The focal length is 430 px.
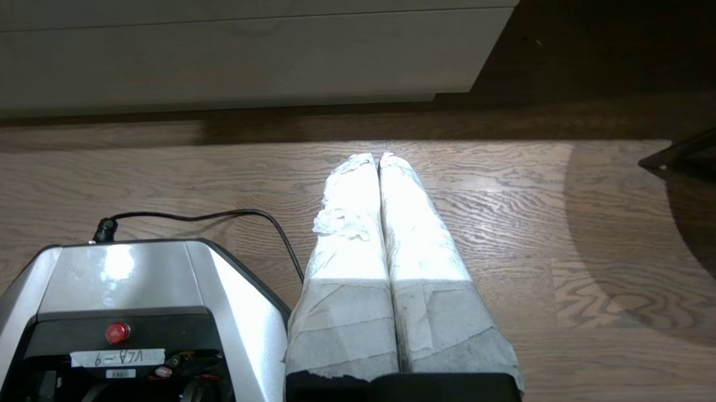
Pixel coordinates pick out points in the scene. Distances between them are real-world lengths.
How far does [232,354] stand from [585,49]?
907mm

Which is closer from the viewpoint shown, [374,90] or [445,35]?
[445,35]

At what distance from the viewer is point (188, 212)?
33.61 inches

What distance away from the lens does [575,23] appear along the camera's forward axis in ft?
3.042

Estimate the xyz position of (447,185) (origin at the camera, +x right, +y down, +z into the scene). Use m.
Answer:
(0.176, -0.032, 0.857)

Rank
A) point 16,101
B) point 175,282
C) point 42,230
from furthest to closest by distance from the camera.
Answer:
point 42,230 > point 16,101 > point 175,282

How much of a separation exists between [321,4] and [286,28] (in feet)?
0.228

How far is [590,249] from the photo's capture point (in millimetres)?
830

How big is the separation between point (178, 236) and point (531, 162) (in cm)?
72.3

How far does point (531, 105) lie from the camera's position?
0.889 m

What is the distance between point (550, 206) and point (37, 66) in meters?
0.932

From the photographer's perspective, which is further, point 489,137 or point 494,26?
point 489,137

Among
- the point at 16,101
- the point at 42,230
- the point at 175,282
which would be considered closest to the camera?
the point at 175,282

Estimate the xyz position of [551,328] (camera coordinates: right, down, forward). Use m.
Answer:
(0.355, 0.235, 0.802)

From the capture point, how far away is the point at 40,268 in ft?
1.932

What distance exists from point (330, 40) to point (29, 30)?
40.7 cm

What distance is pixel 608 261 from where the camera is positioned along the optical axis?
82.7cm

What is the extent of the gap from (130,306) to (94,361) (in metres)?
0.090

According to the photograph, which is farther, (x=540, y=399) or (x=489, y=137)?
(x=489, y=137)

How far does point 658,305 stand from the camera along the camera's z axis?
2.676 feet

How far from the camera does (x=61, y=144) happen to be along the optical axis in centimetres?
88.9

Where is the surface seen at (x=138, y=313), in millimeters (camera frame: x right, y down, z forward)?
(-301, 154, 569)

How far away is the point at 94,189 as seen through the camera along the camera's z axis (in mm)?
867
